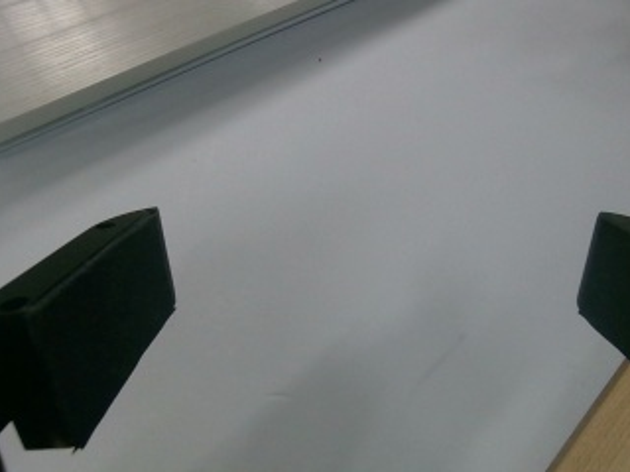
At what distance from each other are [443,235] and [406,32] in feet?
0.552

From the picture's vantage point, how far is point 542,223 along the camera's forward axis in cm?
18.3

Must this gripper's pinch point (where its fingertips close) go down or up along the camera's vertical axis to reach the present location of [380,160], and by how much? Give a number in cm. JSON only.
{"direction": "up", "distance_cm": 3.9}

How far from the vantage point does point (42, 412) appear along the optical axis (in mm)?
66

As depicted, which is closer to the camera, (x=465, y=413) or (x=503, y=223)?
(x=465, y=413)

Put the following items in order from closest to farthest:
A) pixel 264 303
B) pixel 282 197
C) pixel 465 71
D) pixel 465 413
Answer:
1. pixel 465 413
2. pixel 264 303
3. pixel 282 197
4. pixel 465 71

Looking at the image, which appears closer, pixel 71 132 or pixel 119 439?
pixel 119 439

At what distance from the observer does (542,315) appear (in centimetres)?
15.7

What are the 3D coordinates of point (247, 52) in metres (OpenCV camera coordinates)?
(-0.042, -0.115, 0.270)

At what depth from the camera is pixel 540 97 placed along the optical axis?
9.30 inches

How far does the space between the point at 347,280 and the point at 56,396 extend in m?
0.117

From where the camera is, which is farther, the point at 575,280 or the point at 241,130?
the point at 241,130

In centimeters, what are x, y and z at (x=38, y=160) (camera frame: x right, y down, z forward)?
(-13.4, -3.7, 21.7)

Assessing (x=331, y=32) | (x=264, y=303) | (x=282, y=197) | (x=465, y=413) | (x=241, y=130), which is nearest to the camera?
(x=465, y=413)

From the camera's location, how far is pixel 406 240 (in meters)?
0.180

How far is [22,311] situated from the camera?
61 mm

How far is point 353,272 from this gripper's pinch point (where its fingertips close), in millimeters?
63

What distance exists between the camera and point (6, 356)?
0.207 feet

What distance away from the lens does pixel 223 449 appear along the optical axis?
135 millimetres

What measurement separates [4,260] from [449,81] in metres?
0.238

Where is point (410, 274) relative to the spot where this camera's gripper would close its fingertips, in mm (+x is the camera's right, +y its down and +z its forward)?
(20, 13, 60)

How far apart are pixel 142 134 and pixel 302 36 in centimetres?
12.5

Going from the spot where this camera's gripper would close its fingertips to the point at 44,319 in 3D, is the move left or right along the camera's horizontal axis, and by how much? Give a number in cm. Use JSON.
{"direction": "left", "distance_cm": 5.6}

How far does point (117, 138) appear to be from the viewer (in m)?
0.225

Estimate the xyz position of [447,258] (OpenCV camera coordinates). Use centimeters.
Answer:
(5.5, 0.9, 17.4)

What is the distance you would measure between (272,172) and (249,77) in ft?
0.264

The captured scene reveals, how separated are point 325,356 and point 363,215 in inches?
2.62
